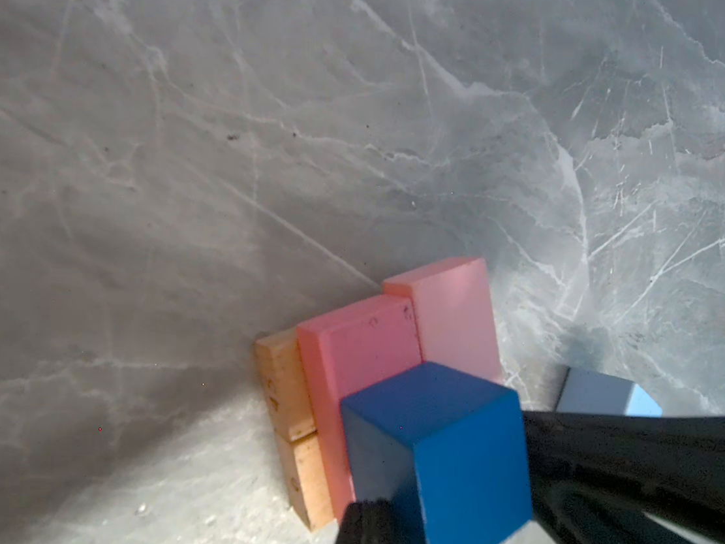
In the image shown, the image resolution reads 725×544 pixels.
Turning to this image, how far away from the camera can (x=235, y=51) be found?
0.121 metres

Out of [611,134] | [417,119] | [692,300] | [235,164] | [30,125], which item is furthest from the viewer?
[692,300]

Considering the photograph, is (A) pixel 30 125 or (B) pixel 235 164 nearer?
(A) pixel 30 125

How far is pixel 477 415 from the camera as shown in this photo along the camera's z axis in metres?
0.087

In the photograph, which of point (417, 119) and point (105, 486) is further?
point (417, 119)

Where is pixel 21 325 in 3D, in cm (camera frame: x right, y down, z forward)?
(-7.5, 1.1, 9.8)

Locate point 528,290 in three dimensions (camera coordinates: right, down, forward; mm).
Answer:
(71, 7, 187)

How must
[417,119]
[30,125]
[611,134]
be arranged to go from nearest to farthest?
[30,125]
[417,119]
[611,134]

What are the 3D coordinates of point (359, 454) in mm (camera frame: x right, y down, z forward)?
(-1, 40, 102)

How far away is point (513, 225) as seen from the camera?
181 millimetres

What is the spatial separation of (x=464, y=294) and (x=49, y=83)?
0.370 ft

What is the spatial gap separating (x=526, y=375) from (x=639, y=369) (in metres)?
0.096

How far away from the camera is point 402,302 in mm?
115

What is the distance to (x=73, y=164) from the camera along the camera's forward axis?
0.336 ft

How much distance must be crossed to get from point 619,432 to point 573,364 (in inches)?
4.92

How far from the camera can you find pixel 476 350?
130mm

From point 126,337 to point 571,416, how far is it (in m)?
0.108

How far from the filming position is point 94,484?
10.6 centimetres

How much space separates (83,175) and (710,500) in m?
0.139

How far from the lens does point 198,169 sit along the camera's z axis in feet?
0.382

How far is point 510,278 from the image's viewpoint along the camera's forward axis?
0.594 feet

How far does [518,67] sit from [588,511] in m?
0.153
